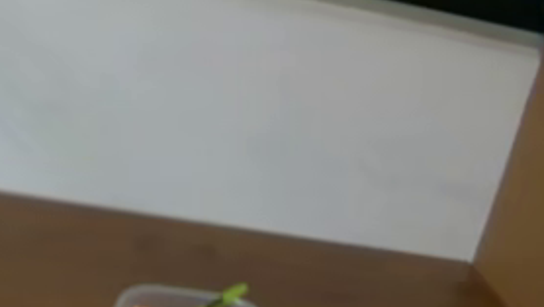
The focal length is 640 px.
So how far away from us is the spot at [143, 124] in this picture?
35.6 in
So how far away from us is the spot at [361, 124] in this picture?
37.9 in
So how far away from us is the spot at [492, 206] in this picture?
41.3 in
So how far away from us is the spot at [306, 75] in this picture?
36.1 in
So how far away from us is the spot at [308, 237] in this picture?
40.2 in
So how far away from us is the spot at [462, 188] in this picture?
40.7 in
Estimate depth: the spot at [423, 173].
39.8 in
